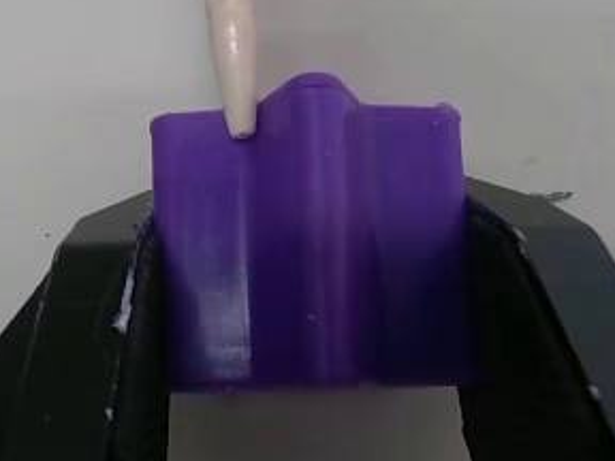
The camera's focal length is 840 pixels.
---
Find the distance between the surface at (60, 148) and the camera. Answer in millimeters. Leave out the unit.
105
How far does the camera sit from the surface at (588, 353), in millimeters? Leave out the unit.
65
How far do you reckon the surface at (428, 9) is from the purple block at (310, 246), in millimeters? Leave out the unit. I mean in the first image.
48
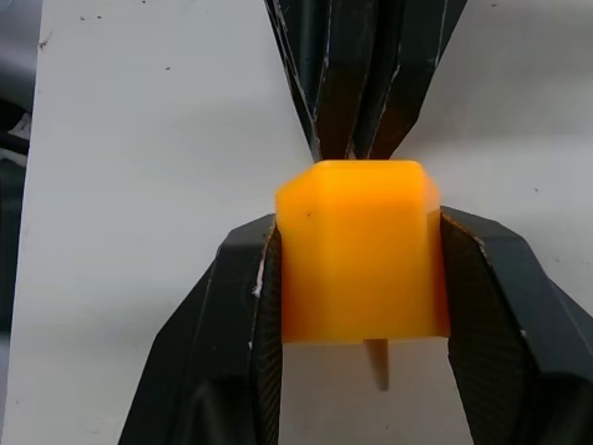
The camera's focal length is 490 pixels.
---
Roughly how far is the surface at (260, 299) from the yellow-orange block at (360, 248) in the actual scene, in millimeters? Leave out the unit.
20
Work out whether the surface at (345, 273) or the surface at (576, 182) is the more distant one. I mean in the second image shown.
surface at (576, 182)
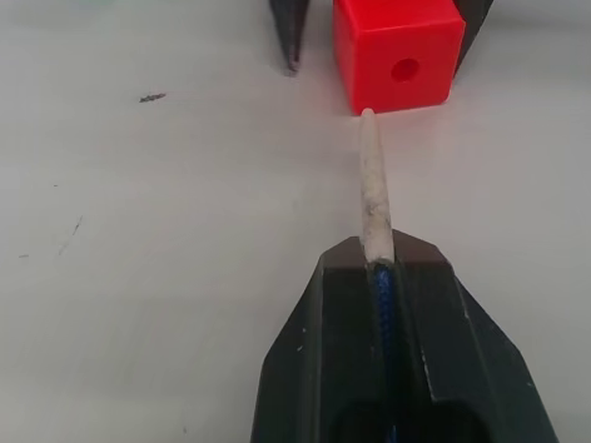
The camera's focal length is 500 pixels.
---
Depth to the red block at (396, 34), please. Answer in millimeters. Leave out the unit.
119
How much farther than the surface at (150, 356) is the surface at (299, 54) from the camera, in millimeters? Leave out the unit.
51
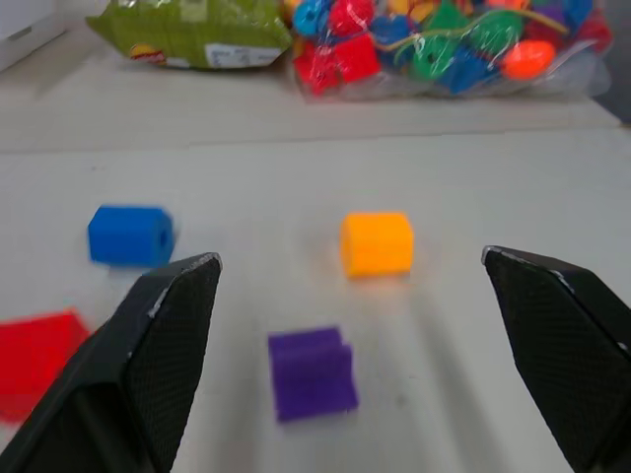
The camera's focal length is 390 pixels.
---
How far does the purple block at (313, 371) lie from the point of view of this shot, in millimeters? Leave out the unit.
143
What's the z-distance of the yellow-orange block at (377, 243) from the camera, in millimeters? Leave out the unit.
182
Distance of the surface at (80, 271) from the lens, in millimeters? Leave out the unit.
182
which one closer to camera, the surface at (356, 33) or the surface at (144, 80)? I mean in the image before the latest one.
surface at (356, 33)
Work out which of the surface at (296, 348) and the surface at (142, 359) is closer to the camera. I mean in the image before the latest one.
surface at (296, 348)
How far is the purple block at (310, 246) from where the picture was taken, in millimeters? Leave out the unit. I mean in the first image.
79
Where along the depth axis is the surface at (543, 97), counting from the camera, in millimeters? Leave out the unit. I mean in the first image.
110
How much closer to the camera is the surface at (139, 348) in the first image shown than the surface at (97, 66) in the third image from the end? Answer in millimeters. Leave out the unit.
47
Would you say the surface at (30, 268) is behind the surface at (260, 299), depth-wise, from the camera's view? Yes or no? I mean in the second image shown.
Yes.
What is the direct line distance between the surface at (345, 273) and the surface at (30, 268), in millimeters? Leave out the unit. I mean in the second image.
70
